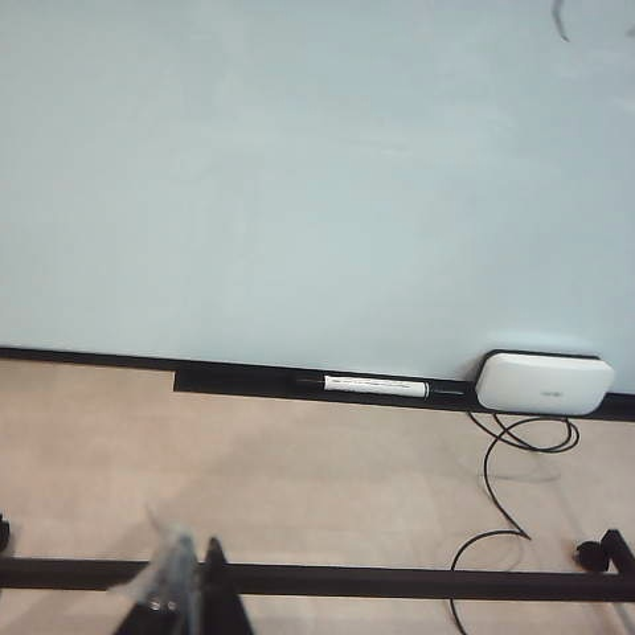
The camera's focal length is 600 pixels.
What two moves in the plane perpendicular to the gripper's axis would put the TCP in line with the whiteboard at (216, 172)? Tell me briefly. Move 2.6 cm to the left and 5.3 cm down.
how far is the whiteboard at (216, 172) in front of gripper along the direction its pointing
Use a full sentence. The fingertips would draw level with the whiteboard at (216, 172) after a forward move of 42.1 cm.
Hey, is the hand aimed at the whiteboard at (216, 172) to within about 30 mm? no
